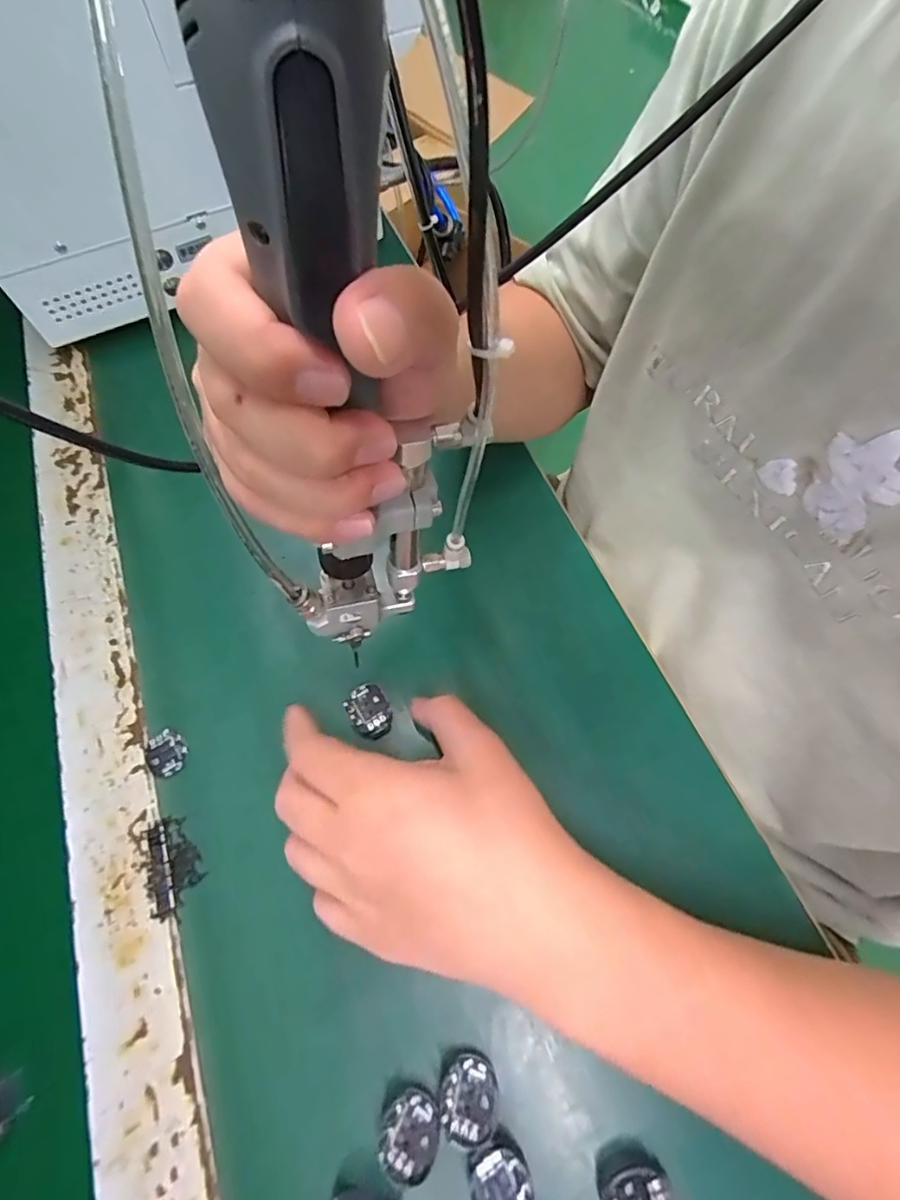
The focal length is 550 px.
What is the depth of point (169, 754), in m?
0.310
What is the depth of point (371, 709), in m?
0.315
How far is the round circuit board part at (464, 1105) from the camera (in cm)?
23.9
